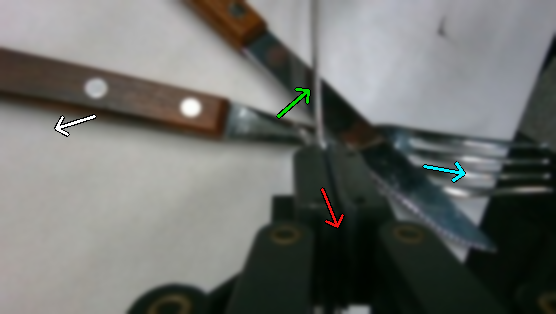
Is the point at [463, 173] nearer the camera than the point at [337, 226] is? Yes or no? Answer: no
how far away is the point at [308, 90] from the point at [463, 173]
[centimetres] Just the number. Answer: 6.4
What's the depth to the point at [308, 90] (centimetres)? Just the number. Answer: 12.3
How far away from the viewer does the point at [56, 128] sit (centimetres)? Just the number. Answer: 11.3
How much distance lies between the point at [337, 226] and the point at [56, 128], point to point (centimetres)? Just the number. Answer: 8.9
